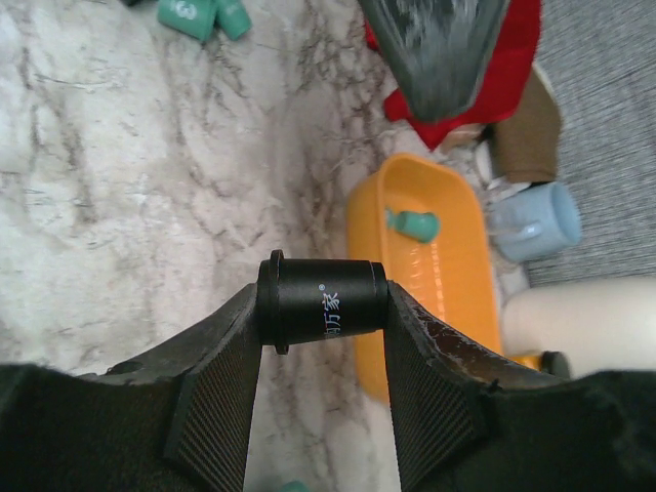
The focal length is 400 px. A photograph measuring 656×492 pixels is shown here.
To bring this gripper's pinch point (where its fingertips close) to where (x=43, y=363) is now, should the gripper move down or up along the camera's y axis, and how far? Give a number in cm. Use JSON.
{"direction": "down", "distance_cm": 5.0}

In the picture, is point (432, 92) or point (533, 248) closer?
point (432, 92)

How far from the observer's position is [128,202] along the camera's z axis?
286mm

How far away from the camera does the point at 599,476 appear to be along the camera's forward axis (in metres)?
0.034

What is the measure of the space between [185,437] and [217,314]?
4.7 cm

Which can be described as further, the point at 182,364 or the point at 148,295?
the point at 148,295

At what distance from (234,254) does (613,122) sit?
61.5cm

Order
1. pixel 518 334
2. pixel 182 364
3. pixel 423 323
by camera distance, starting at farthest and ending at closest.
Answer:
1. pixel 518 334
2. pixel 423 323
3. pixel 182 364

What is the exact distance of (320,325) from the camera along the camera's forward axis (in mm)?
132

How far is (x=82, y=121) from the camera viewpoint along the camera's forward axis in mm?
279

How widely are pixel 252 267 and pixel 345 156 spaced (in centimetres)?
17.2

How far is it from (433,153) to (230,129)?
0.971ft

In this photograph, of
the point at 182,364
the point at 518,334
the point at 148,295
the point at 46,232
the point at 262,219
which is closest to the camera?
the point at 182,364

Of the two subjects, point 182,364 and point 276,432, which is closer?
point 182,364

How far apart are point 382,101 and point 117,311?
0.381 m

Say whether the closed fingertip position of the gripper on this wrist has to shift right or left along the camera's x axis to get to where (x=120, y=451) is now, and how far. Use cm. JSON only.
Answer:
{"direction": "left", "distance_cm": 2.3}

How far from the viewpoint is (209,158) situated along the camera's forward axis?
0.333 m

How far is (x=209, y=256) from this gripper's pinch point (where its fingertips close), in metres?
0.189

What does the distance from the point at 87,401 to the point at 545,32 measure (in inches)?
34.19

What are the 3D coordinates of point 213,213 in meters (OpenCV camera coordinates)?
(-0.094, -0.028, 0.325)

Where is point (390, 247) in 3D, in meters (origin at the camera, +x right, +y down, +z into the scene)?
(0.065, -0.001, 0.438)

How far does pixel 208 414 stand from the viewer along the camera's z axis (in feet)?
0.266

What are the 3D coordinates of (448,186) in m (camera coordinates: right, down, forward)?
(0.132, -0.069, 0.448)

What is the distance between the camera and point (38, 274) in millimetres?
244

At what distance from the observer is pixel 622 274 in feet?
1.904

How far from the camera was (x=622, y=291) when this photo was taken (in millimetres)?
454

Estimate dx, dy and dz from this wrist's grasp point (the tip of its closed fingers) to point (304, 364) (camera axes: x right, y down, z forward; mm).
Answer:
(-16, 82, 197)
